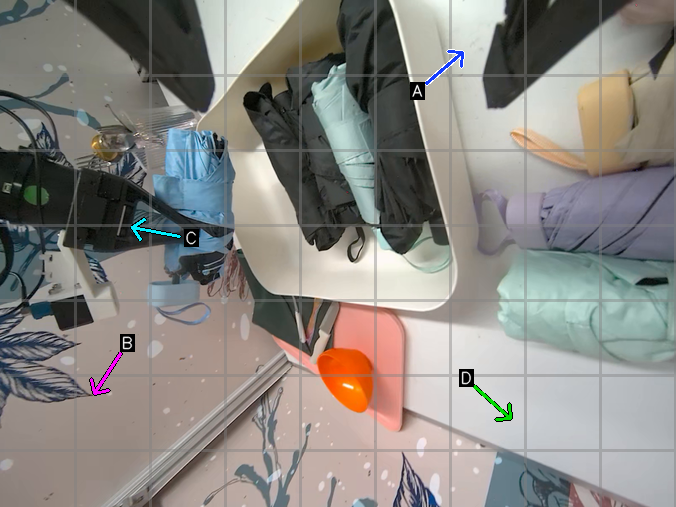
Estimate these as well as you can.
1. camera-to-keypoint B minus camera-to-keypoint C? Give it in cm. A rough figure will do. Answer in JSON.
{"value_cm": 28}
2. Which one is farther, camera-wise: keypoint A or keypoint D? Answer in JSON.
{"value": "keypoint D"}
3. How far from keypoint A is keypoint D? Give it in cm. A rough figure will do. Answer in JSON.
{"value_cm": 38}
